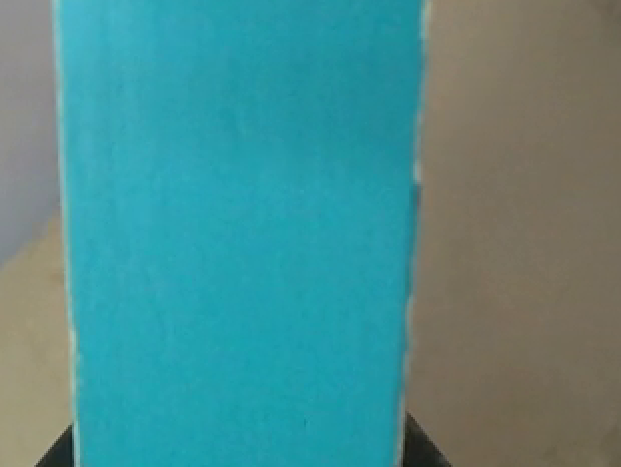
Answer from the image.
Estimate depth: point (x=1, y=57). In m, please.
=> Roughly 0.662 m
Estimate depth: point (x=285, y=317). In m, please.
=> Roughly 0.054 m
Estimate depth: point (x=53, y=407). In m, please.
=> Roughly 0.558 m
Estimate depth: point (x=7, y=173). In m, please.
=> Roughly 0.710 m
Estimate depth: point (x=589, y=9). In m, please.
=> Roughly 0.606 m
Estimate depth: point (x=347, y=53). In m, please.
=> Roughly 0.049 m
